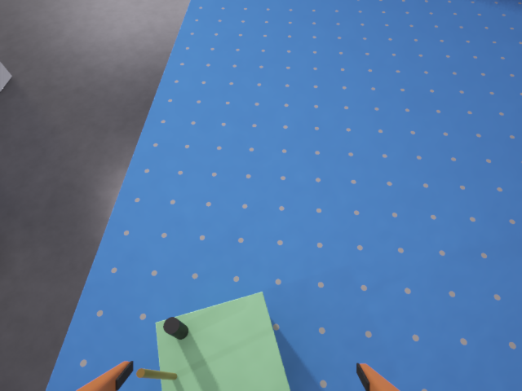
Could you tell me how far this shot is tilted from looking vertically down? Approximately 32°
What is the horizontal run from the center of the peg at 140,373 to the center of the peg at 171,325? Approximately 2.8 cm
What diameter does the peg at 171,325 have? Approximately 1.1 cm
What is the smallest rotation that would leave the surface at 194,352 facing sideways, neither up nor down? Approximately 90°
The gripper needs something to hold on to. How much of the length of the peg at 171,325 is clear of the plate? Approximately 2.8 cm
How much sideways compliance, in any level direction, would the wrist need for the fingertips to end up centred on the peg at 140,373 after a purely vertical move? Approximately 5.4 cm
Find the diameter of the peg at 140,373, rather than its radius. Approximately 0.4 cm
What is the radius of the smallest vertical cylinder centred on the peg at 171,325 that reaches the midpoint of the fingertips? Approximately 5.9 cm
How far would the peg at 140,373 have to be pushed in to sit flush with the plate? Approximately 6.7 cm
